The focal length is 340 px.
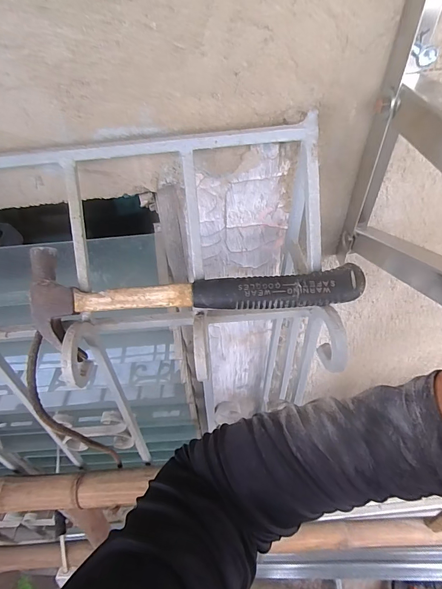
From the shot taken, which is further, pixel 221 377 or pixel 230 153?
pixel 221 377

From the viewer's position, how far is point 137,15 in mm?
247

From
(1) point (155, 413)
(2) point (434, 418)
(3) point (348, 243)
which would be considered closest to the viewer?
(2) point (434, 418)

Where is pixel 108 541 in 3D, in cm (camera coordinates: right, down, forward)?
(-8.4, 18.3, 24.0)

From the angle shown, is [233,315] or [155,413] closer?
[233,315]

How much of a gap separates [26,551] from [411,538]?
0.80 metres

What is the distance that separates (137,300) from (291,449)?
169 millimetres

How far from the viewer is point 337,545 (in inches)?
27.00

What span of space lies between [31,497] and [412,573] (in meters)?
1.62

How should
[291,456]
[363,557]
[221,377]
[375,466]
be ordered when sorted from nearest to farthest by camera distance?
[375,466]
[291,456]
[221,377]
[363,557]

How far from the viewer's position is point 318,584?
1.85 m

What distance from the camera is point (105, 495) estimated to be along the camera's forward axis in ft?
1.54

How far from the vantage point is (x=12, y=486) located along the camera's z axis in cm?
46.5

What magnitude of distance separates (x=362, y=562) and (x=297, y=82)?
1890mm

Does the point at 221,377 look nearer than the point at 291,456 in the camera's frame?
No

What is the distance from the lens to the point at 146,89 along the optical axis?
0.28 meters

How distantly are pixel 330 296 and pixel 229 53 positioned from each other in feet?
0.69

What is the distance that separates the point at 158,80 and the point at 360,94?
0.569 feet

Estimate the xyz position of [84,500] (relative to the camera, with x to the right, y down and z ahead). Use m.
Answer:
(-0.196, 0.295, 0.461)

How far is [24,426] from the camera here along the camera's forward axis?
0.96 meters

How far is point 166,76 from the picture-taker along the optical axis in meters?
0.28

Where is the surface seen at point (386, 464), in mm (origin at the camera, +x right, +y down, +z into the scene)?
(92, 96, 195)

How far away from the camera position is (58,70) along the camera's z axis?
0.873ft
